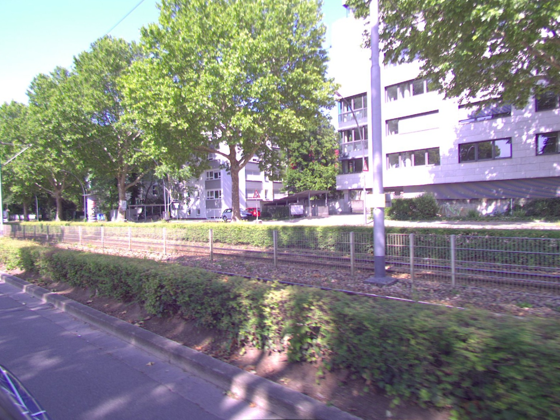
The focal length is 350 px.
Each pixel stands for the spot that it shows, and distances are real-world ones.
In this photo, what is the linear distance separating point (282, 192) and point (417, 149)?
27415 mm

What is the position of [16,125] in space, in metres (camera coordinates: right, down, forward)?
(-42.64, -13.27, 57.38)

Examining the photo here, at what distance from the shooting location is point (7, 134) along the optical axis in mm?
56870

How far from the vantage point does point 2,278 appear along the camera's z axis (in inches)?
335

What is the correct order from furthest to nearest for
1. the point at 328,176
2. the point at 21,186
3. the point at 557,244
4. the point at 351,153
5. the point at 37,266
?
the point at 21,186, the point at 328,176, the point at 351,153, the point at 37,266, the point at 557,244

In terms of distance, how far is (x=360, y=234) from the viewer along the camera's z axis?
1030 cm

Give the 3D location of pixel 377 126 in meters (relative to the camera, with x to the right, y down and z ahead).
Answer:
(1.82, -1.50, 6.44)

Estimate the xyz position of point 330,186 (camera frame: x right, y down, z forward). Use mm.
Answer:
(7850, -3501, 53703)

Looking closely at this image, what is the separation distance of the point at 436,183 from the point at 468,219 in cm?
992

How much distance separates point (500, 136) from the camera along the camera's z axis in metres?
27.9

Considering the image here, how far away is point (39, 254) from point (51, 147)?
44503mm

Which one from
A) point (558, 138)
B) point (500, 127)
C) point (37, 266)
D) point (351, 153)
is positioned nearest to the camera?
point (37, 266)

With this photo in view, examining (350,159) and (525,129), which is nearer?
(525,129)

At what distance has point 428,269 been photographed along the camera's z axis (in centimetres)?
764

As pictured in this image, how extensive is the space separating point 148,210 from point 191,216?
8.77 m

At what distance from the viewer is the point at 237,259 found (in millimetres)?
10107

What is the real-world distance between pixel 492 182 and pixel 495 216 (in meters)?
7.58

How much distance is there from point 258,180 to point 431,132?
30535mm

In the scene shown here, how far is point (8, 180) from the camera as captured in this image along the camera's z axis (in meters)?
60.7

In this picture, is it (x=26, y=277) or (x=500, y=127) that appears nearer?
(x=26, y=277)

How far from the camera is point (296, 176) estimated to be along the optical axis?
5385 centimetres

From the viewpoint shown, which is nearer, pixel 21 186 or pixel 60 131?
pixel 60 131

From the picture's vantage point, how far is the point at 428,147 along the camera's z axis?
31.8 m
